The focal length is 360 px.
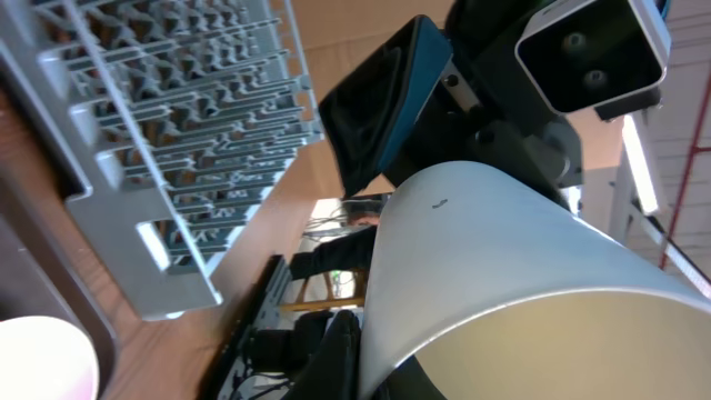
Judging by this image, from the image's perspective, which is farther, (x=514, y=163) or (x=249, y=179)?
(x=249, y=179)

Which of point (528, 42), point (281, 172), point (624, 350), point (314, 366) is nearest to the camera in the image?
point (314, 366)

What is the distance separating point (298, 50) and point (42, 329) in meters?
0.586

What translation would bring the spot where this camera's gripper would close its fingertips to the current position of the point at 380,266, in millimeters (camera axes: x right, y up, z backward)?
(7, 16, -3)

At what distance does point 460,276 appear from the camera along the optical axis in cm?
7.2

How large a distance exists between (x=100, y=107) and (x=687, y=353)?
0.369 m

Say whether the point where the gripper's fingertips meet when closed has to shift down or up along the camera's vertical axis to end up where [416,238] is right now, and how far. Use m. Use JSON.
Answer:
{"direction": "up", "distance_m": 0.024}

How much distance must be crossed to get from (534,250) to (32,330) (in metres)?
0.327

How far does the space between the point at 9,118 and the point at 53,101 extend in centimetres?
4.6

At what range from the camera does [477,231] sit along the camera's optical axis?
84mm

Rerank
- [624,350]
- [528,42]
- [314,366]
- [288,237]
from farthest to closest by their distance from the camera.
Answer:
[288,237] → [528,42] → [624,350] → [314,366]

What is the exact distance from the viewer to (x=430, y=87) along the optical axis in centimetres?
13.1

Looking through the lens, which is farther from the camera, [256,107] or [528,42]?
[256,107]

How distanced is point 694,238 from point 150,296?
4.474 meters

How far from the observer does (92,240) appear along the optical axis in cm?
34.3

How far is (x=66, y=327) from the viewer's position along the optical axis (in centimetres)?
26.9

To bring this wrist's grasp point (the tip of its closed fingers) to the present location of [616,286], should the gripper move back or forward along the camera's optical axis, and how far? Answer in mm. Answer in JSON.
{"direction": "back", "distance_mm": 36}

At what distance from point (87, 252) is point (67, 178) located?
0.236 ft

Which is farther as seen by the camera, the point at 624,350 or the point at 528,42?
the point at 528,42

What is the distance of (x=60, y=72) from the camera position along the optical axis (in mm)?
272

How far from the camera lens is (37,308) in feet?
0.962

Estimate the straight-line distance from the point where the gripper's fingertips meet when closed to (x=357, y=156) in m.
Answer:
0.056

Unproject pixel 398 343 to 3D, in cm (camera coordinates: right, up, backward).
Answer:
(0.7, -2.6, -6.6)

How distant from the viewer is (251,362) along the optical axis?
537mm

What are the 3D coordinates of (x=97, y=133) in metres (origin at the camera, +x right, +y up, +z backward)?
(-0.216, 0.056, -0.296)

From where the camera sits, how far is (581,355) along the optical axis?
111mm

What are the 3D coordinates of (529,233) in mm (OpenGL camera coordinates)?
(37, -7, -78)
